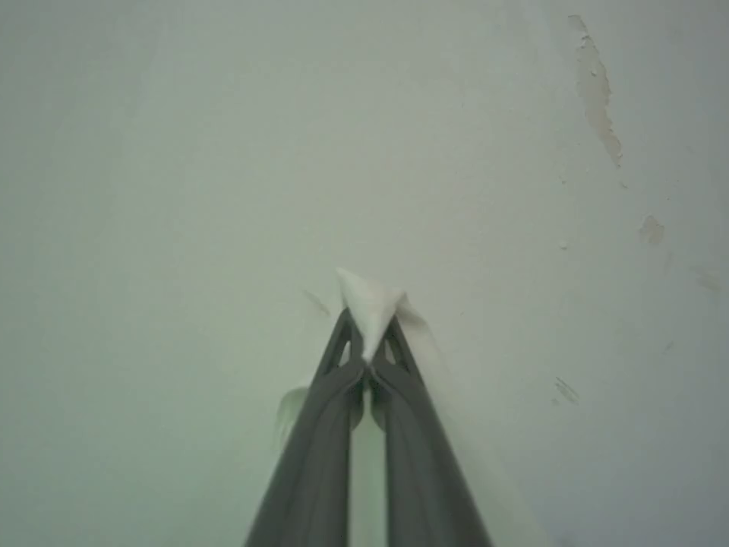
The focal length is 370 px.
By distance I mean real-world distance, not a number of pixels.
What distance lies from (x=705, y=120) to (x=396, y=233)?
0.207 meters

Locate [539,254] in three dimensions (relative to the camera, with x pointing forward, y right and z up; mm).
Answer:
(182, 86, 9)

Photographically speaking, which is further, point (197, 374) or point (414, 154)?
point (414, 154)

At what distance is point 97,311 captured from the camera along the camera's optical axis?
0.485ft

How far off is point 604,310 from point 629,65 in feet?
0.484

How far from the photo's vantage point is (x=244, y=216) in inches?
6.43

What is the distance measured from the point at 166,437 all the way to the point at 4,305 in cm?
8.1

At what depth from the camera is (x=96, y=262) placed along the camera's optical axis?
15.1 centimetres

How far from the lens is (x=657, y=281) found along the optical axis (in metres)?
0.188

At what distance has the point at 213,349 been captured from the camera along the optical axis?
0.498ft

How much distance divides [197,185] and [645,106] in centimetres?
24.5

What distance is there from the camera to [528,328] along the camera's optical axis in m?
0.174

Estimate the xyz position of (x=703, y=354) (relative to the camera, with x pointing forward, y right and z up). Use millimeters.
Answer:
(185, 177, -42)

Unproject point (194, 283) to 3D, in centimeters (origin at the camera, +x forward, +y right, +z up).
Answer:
(15.5, -7.0, -0.4)

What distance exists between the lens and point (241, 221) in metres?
0.163

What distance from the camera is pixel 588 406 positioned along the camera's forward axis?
0.559 feet

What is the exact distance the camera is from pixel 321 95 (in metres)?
0.185

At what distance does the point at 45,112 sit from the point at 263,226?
11.3cm

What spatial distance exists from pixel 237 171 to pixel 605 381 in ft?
0.649

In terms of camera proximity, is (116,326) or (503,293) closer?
(116,326)

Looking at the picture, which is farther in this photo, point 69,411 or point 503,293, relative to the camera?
point 503,293
